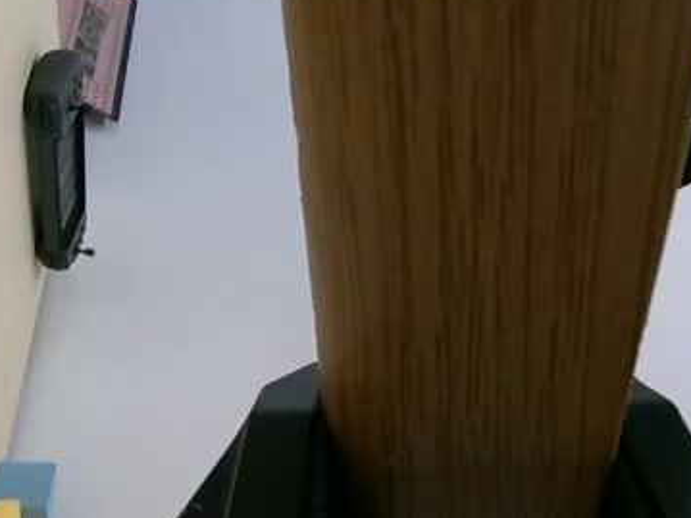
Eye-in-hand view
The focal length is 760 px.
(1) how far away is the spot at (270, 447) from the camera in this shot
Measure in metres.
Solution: 0.072 metres.
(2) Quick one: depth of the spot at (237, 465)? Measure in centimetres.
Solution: 7.0 centimetres.
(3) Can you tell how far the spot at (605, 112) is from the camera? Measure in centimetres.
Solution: 5.5 centimetres.
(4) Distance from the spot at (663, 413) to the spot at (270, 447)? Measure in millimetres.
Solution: 39 millimetres.
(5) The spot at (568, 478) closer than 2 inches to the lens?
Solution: No.
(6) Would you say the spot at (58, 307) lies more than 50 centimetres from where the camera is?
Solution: Yes.
